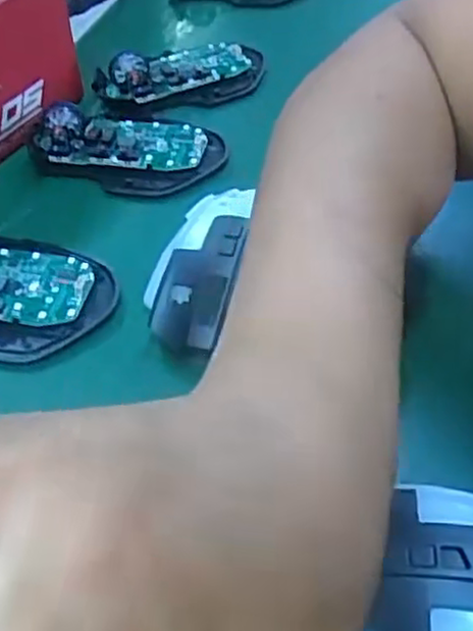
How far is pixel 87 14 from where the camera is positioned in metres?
0.59

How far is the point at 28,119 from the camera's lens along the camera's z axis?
17.32 inches

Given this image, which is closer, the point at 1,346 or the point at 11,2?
the point at 1,346

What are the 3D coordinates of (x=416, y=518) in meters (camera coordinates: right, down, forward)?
(0.057, 0.064, 0.251)

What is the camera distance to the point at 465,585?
23.0cm

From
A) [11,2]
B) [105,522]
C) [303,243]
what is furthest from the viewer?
[11,2]

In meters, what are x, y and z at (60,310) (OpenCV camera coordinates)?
(-0.082, -0.002, 0.344)

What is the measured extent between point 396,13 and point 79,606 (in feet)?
0.89

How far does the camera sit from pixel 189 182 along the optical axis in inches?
16.37

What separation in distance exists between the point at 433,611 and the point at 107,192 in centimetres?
27.3

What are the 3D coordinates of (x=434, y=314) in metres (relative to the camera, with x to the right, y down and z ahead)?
(0.090, -0.001, 0.350)

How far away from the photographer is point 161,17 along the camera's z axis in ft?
1.95

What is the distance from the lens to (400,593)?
9.21 inches

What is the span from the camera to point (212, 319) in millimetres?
319

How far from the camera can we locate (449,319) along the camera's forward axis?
348 millimetres

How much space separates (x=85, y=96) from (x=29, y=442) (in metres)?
0.39

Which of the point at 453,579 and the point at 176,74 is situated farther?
the point at 176,74

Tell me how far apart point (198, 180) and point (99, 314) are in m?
0.11

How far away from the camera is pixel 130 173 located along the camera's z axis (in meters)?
0.42

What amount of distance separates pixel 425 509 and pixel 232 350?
99 mm

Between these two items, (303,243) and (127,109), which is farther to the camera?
(127,109)

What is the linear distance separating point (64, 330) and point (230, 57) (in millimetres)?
257

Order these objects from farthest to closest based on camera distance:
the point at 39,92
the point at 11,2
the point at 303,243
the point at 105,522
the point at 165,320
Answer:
the point at 39,92
the point at 11,2
the point at 165,320
the point at 303,243
the point at 105,522
